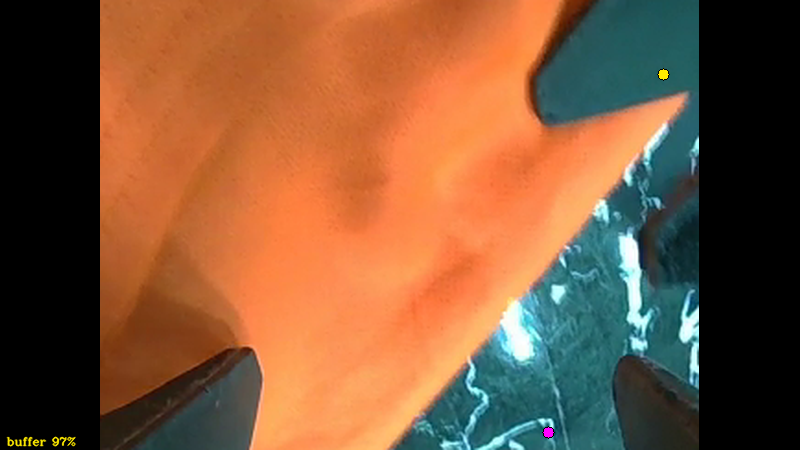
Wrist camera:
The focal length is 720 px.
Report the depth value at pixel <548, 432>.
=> approx. 265 millimetres
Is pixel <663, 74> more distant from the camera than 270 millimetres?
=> no
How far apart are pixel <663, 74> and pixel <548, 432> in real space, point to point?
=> approx. 152 millimetres
